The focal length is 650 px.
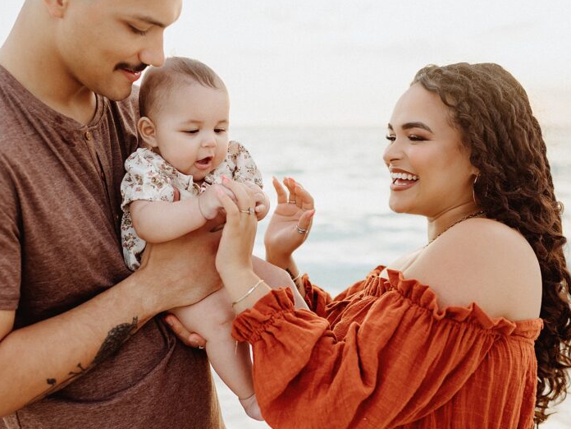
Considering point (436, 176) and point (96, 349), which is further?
point (436, 176)

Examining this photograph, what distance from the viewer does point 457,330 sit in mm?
2022

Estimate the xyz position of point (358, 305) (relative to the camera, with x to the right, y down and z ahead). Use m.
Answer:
(0.27, 0.34, 2.43)

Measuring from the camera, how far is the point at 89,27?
182 cm

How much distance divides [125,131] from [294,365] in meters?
1.00

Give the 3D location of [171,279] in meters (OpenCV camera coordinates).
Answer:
(-0.37, 0.21, 2.06)

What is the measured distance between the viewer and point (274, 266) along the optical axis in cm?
245

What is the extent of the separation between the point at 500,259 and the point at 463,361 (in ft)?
1.14

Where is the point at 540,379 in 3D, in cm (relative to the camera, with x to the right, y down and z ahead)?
(102, 66, 261)

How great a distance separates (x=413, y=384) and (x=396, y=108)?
1.05m

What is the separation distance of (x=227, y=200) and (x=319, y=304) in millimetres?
842

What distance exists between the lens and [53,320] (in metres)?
1.80

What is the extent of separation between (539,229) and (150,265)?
4.36 feet

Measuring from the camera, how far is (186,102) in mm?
2227

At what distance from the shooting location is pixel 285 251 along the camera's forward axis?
2.72 m

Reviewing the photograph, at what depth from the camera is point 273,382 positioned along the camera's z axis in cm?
206

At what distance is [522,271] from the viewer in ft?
6.93

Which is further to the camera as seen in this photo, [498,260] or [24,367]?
[498,260]

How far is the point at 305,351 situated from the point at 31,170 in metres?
0.98

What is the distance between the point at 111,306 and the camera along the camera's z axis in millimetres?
1883

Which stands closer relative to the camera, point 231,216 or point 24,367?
point 24,367
